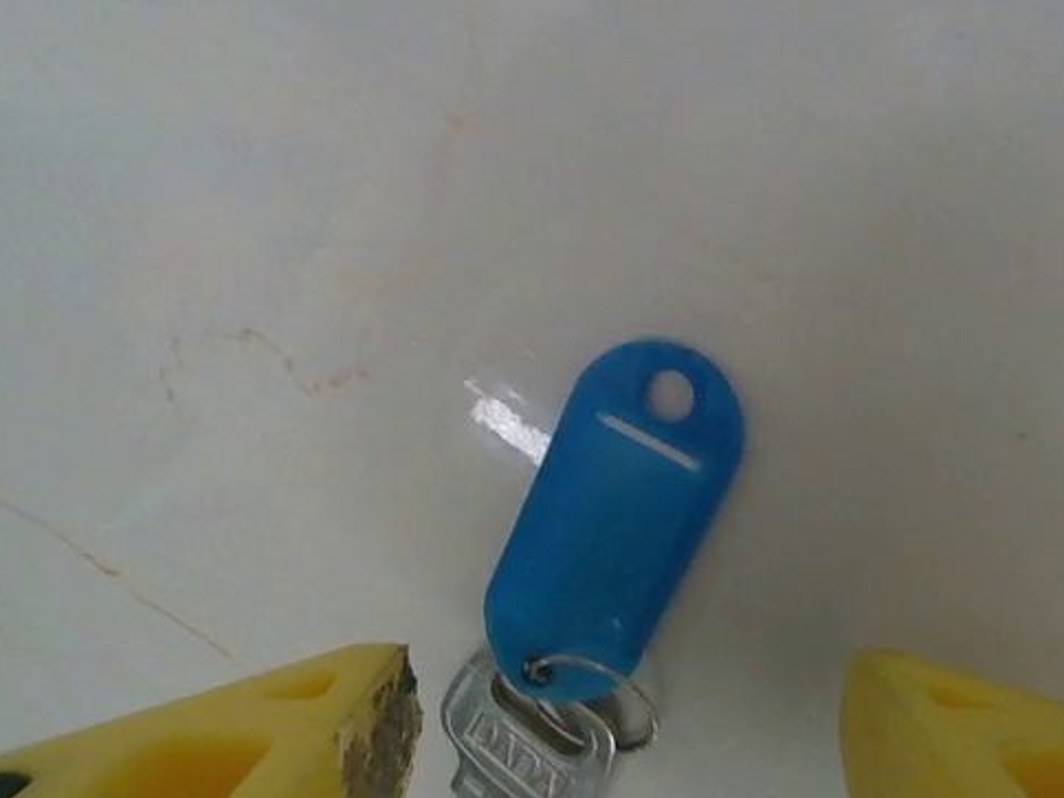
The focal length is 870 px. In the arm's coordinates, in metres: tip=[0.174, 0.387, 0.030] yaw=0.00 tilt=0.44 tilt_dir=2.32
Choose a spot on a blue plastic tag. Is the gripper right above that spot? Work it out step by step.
Blue plastic tag: pixel (618, 513)
Where the gripper would land: (656, 648)
Offset right in the image ≈ -0.004 m
Offset up in the image ≈ 0.017 m
Image right, in the arm's axes = (cos(yaw), sin(yaw)) = (cos(0.00), sin(0.00)) = (1.000, 0.000)
Image up, in the arm's axes = (-sin(yaw), cos(yaw)) = (0.000, 1.000)
Move = offset right × image right + offset up × image up = -0.004 × (1.000, 0.000) + 0.017 × (0.000, 1.000) = (-0.004, 0.017) m
Goal = tip + move = (0.174, 0.387) + (-0.004, 0.017) = (0.170, 0.404) m
Distance to move = √((-0.004)² + 0.017²) = 0.017 m
Lined up (within 0.02 m)? 0.017 < 0.02, so yes
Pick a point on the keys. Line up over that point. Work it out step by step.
Keys: pixel (513, 766)
Where the gripper would land: (656, 648)
Offset right in the image ≈ -0.020 m
Offset up in the image ≈ -0.022 m
Image right, in the arm's axes = (cos(yaw), sin(yaw)) = (cos(0.00), sin(0.00)) = (1.000, 0.000)
Image up, in the arm's axes = (-sin(yaw), cos(yaw)) = (0.000, 1.000)
Move = offset right × image right + offset up × image up = -0.020 × (1.000, 0.000) + (-0.022) × (0.000, 1.000) = (-0.020, -0.022) m
Goal = tip + move = (0.174, 0.387) + (-0.020, -0.022) = (0.154, 0.365) m
Distance to move = √((-0.020)² + (-0.022)²) = 0.030 m
Lined up before the move (within 0.02 m)? 0.030 ≥ 0.02, so no
